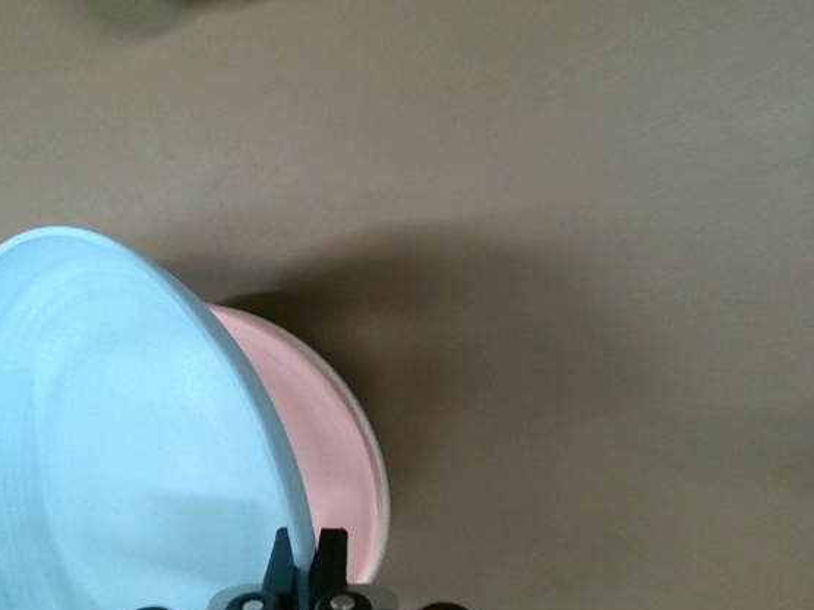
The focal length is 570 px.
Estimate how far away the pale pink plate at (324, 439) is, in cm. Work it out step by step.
Real size ≈ 12.6 cm
Opposite edges: (269, 322), (381, 560)
Size in the image = √((381 − 269)² + (560 − 322)²) = 263 px
Distance from the camera = focal length × real size / size in the image = 570 × 12.6 / 263 = 27.3 cm
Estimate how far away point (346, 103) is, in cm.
26.7
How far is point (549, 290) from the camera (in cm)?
25.1
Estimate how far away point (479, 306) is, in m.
0.26
